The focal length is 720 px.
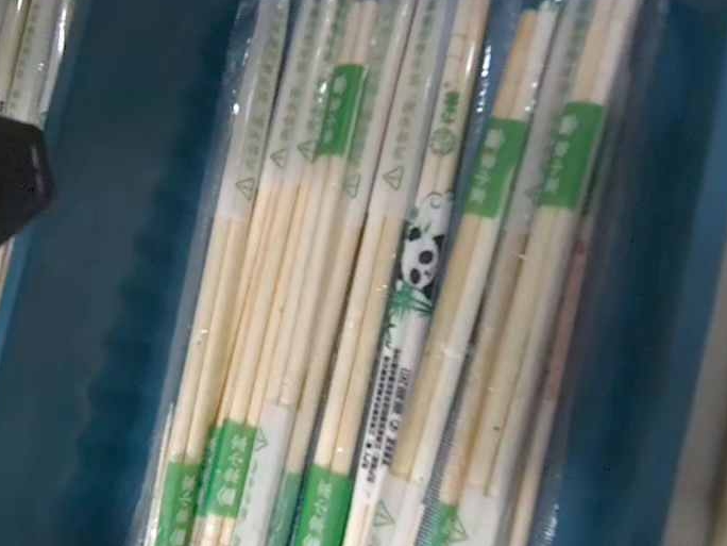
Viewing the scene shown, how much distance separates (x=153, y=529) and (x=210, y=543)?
0.018 m

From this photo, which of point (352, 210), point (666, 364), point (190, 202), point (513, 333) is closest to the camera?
point (666, 364)

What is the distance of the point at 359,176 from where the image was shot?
0.714ft

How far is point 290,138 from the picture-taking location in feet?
0.736

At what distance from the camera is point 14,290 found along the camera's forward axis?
7.66 inches

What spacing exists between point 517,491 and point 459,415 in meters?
0.023

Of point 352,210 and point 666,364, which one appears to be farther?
point 352,210

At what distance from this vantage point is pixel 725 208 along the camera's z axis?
0.439 feet

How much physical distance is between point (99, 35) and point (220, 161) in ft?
0.165

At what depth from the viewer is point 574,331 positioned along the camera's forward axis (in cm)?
19.6

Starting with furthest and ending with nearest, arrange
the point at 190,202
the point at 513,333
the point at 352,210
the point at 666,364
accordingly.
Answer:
the point at 190,202
the point at 352,210
the point at 513,333
the point at 666,364

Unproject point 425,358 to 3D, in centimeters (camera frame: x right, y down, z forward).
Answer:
(1.7, 2.2, 20.4)

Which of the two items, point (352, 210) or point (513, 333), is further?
point (352, 210)

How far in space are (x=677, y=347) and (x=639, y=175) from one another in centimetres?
7.4

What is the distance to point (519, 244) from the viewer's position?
0.657ft

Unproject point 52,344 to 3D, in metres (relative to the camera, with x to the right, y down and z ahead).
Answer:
(-0.092, 0.020, 0.206)

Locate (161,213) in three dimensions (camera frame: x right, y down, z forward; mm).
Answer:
(-67, -18, 232)

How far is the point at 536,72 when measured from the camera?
20.6 cm

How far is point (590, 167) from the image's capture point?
0.195m

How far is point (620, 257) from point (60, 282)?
0.157 m

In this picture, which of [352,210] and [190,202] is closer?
[352,210]

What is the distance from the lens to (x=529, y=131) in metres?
0.204

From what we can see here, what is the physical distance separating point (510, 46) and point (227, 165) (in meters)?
0.092
